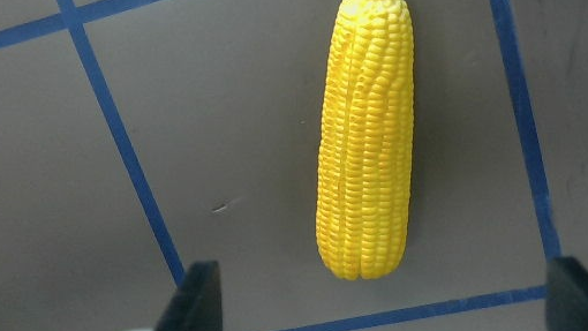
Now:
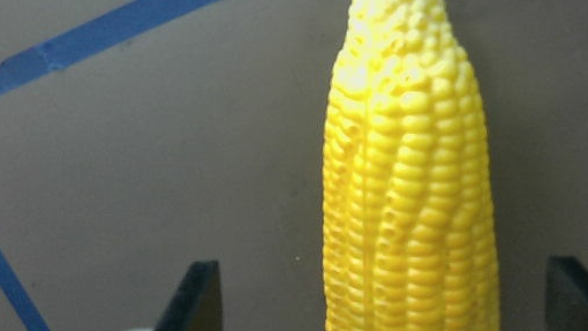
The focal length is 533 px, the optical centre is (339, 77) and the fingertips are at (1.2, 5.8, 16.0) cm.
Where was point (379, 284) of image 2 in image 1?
[353, 114]
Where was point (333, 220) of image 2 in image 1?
[332, 84]
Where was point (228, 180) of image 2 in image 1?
[268, 71]
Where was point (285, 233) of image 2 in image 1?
[297, 106]
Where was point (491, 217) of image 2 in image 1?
[412, 91]
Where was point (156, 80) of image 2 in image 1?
[233, 7]
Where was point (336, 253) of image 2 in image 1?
[331, 101]
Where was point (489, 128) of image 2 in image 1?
[415, 45]
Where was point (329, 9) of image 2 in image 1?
out of view
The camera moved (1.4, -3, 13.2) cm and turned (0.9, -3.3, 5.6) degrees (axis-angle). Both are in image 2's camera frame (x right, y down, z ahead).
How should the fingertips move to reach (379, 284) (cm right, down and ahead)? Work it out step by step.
Match in image 1: (353, 114)
Lens distortion: small
With the camera's turn undone = (353, 114) rotated by (-0.9, 3.3, -5.6) degrees = (388, 119)
Shift in y = 119 − 284 = -165 px
Pixels from centre = 119 − 77 = 42 px
Depth = (focal length × move down − pixels from centre × move ahead) / shift = (533 × (-3) − 42 × 13.2) / (-165) = (-1599 − 554.4) / (-165) = -2153.4 / (-165) = 13.1 cm
Right of the camera = (x − centre x) × depth / focal length = (379 − 339) × 13.1 / 533 = 1.0 cm
Down from the camera = (y − centre y) × depth / focal length = (284 − 77) × 13.1 / 533 = 5.1 cm
Offset = (right, down, depth) − fingertips = (1.0, 5.1, 13.1) − (1.2, 5.8, 16.0) = (-0.2, -0.7, -2.9) cm
Would the fingertips close on that exact spot? maybe
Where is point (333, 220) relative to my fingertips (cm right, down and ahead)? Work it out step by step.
Match in image 1: (332, 84)
Lens distortion: small
With the camera's turn undone = (332, 84) rotated by (-0.9, 3.3, -5.6) degrees = (364, 92)
Shift in y = 92 − 220 = -128 px
Pixels from centre = 92 − 77 = 15 px
Depth = (focal length × move down − pixels from centre × move ahead) / shift = (533 × (-3) − 15 × 13.2) / (-128) = (-1599 − 198) / (-128) = -1797 / (-128) = 14.0 cm
Right of the camera = (x − centre x) × depth / focal length = (333 − 339) × 14.0 / 533 = -0.2 cm
Down from the camera = (y − centre y) × depth / focal length = (220 − 77) × 14.0 / 533 = 3.8 cm
Offset = (right, down, depth) − fingertips = (-0.2, 3.8, 14.0) − (1.2, 5.8, 16.0) = (-1.4, -2.0, -2.0) cm
Would the fingertips close on that exact spot? no
